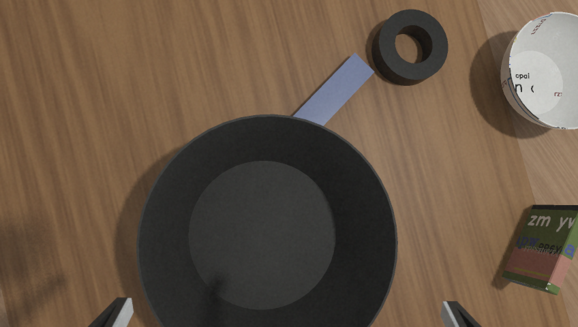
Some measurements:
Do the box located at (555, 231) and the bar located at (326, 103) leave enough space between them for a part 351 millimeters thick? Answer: no
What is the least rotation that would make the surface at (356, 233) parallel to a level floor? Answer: 71°
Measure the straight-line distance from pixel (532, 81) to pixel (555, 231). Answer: 132 millimeters
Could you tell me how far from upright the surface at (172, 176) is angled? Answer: 12°
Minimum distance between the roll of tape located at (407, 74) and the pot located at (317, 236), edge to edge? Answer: 94 millimeters
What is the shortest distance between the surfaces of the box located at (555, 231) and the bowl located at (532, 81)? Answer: 59 millimeters
